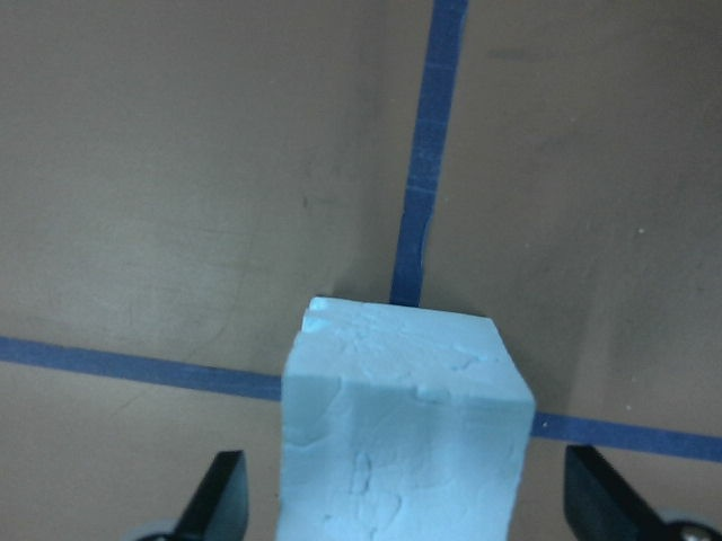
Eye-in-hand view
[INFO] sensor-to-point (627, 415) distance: 0.183 metres.
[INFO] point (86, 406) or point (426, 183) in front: Point (426, 183).
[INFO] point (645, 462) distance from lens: 0.187 metres.
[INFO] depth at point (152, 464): 0.198 metres.
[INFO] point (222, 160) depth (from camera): 0.167 metres.
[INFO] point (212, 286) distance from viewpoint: 0.178 metres.
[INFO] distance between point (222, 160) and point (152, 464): 0.119 metres.
